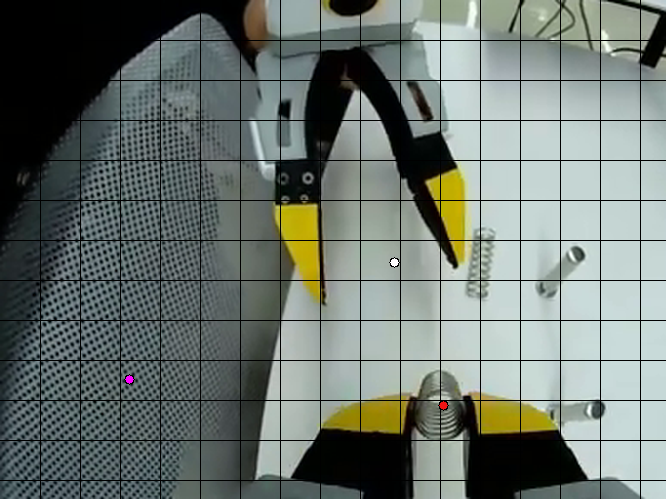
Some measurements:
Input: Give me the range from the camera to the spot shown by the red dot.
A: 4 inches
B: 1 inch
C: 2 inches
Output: A
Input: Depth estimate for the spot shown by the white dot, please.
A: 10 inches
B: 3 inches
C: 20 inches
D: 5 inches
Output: A
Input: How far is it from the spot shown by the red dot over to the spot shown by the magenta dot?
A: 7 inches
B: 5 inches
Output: A
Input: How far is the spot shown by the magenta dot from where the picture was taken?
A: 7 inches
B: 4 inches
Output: A
